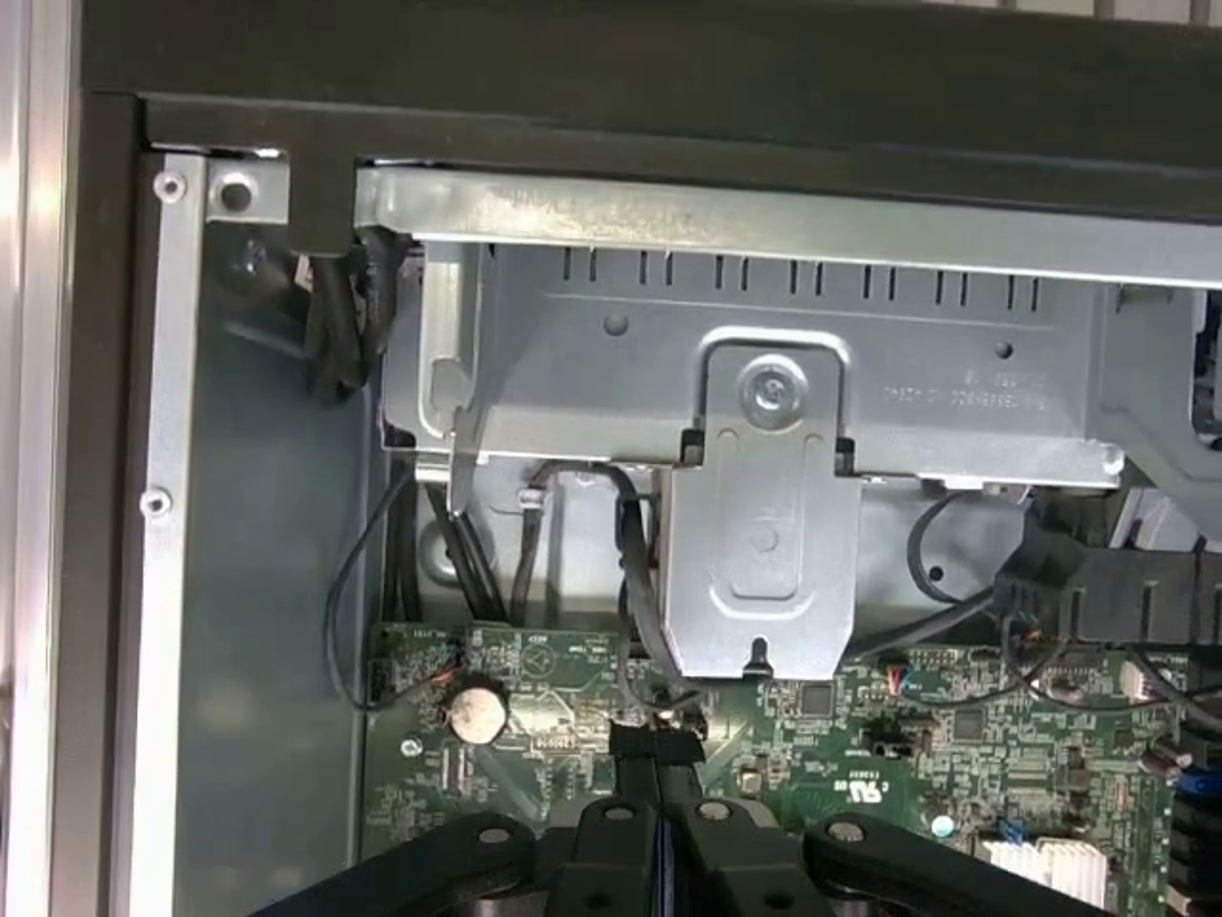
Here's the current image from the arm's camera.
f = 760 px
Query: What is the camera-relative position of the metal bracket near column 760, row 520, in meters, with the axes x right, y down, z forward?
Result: (0.039, 0.013, 0.194)
